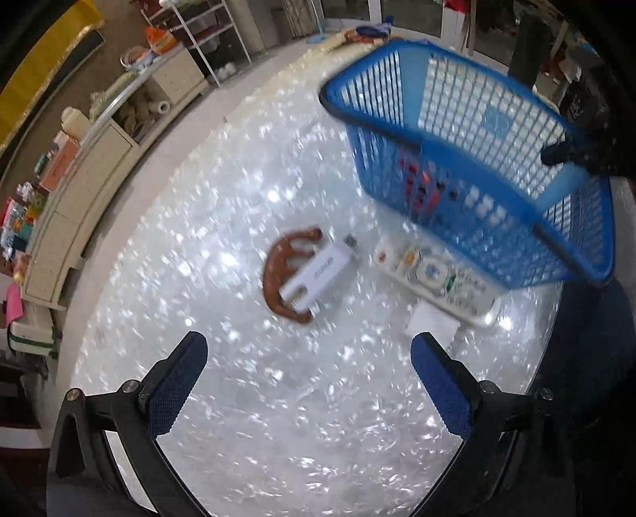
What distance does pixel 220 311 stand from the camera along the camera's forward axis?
26.7 cm

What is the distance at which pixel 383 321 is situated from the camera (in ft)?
0.767

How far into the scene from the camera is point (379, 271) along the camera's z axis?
25.0 cm

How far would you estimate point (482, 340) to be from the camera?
205mm

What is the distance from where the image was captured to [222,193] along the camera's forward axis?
318mm

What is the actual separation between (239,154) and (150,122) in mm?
1369

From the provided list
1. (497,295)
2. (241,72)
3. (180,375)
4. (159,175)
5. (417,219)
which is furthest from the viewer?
(241,72)

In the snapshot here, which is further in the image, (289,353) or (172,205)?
(172,205)

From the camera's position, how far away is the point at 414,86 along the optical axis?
0.212 meters

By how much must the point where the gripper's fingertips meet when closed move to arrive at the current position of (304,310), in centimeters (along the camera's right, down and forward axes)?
(-0.7, 0.8, 9.5)

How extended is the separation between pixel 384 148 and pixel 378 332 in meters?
0.171

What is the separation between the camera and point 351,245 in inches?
10.19

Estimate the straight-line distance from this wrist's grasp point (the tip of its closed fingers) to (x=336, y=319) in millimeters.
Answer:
117

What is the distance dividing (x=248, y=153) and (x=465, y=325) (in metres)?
0.365

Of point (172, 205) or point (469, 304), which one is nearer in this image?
point (469, 304)

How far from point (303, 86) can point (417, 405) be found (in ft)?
1.690

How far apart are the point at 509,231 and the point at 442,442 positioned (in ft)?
0.716

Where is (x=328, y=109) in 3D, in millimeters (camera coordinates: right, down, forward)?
(11, -110, 147)

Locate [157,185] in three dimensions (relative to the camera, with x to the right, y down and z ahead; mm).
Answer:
(-793, -404, 1015)

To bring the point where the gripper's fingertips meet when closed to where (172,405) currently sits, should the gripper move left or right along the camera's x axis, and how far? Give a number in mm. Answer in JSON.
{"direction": "left", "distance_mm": 50}

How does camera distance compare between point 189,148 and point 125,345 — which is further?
point 189,148

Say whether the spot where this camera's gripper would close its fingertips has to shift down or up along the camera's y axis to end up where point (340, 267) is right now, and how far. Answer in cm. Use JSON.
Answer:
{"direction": "up", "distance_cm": 3.3}

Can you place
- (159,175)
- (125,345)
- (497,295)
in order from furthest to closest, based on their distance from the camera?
(159,175), (125,345), (497,295)

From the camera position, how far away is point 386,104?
0.723 feet

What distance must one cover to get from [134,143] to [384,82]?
1.464 metres

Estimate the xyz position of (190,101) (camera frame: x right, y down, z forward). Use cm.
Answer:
(-79.1, -106.2, 117.0)

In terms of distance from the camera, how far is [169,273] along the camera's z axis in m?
0.296
